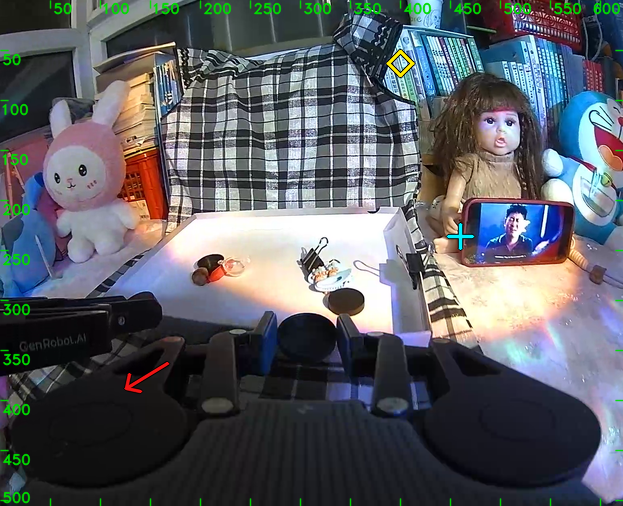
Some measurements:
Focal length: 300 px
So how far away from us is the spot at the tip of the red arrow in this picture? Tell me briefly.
Approximately 55 mm.
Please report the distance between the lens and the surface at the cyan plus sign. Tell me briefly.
Roughly 320 mm.
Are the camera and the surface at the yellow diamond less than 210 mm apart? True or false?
false
